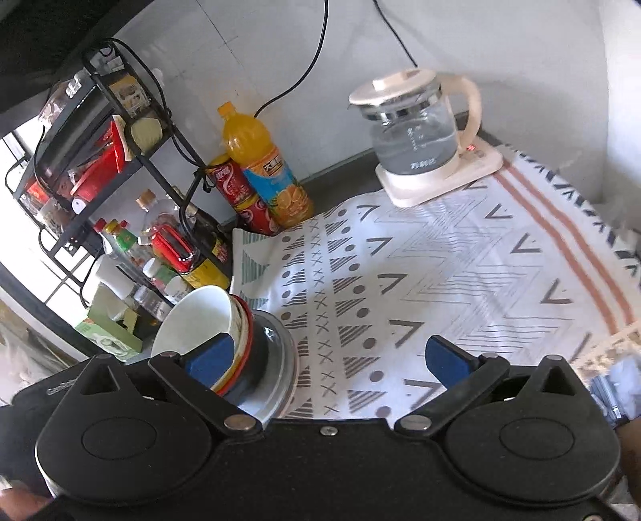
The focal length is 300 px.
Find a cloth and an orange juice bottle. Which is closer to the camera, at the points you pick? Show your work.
Cloth: pixel (421, 281), depth ≈ 38.4 cm
Orange juice bottle: pixel (265, 168), depth ≈ 50.3 cm
Compare the depths: 38.4 < 50.3
Closer: cloth
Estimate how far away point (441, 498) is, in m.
0.035
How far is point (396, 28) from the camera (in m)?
0.417
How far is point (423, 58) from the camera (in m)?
0.462
